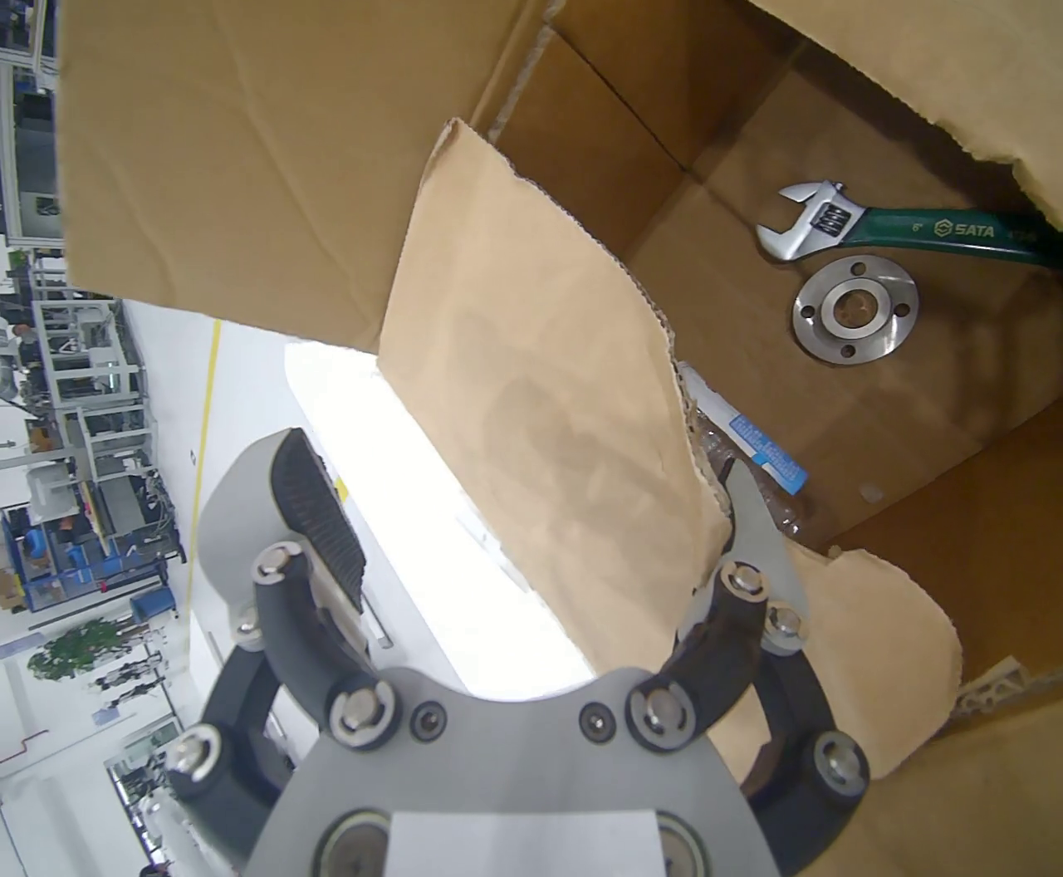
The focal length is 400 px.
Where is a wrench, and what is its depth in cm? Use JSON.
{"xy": [828, 220], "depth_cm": 20.4}
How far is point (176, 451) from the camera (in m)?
3.385
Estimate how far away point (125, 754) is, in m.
4.374
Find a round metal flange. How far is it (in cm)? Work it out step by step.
Position in the image: (840, 333)
Edges: (855, 256), (855, 364)
Size in pixels = 364 - 256 = 108 px
Actual size: about 5.8 cm
Depth = focal length * actual size / size in pixels = 400 * 5.8 / 108 = 21.5 cm
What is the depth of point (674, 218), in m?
0.250
